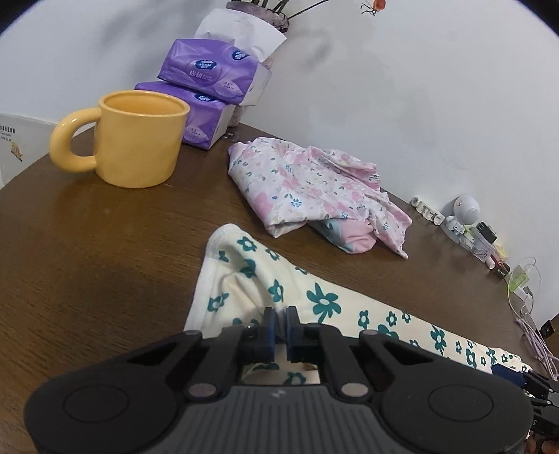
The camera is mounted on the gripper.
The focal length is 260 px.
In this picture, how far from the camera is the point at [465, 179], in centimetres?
58.4 cm

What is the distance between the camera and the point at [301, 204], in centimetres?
25.1 cm

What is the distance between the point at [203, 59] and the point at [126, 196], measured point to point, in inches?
8.4 in

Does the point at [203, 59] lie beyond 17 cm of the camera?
yes

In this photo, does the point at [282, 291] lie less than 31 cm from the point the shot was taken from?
yes

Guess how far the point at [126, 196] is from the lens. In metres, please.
0.210 m

